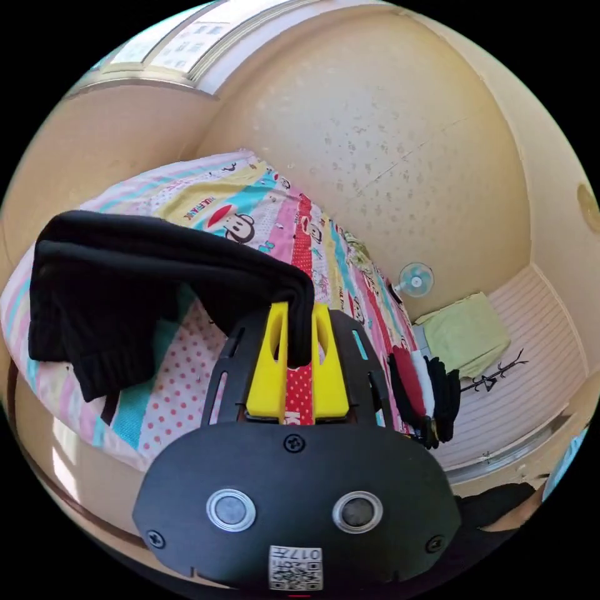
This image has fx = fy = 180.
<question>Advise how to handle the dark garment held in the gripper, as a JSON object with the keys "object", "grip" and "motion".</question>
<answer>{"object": "black garment", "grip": "keep the jaws firmly closed on the fabric", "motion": "lift slowly so the loose fabric doesn't drag or snag"}</answer>
<question>Please tell me whether the point at <274, 449> or the bedsheet seen at <300, 225> is farther from the camera.</question>
<answer>bedsheet seen at <300, 225></answer>
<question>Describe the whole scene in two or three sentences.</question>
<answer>A gripper with yellow jaws holds a black piece of clothing over a bed covered in colourful printed bedding. The room has beige walls and a window, with a fan and a light green cloth-covered item beyond the bed. More clothes hang in a row to the right.</answer>
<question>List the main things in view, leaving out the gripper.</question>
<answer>Bed, printed bedding, dark garment, fan, hanging clothes, window</answer>
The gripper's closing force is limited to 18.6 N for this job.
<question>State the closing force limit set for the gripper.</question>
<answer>18.6 N</answer>
